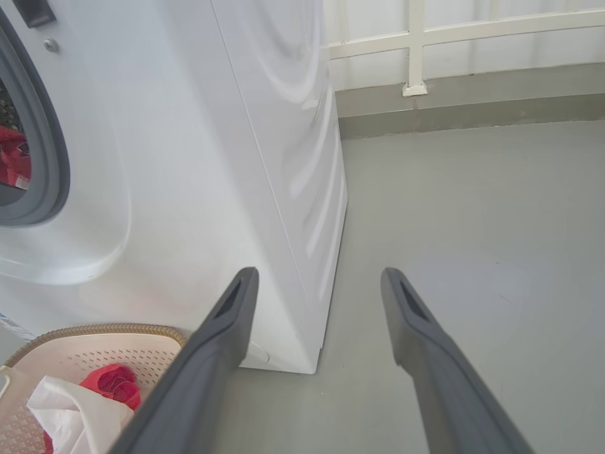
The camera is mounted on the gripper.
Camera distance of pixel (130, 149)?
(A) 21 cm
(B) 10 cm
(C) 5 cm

A

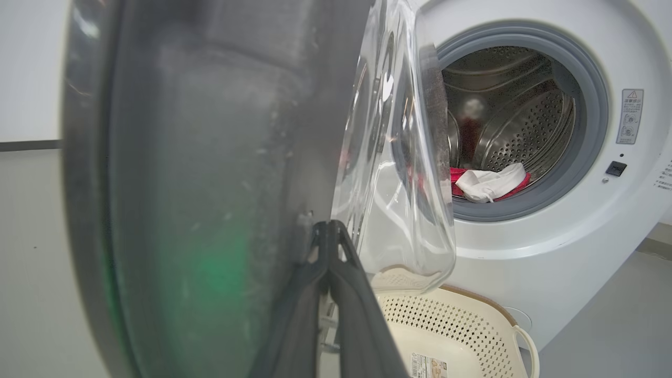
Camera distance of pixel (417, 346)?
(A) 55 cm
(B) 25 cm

A

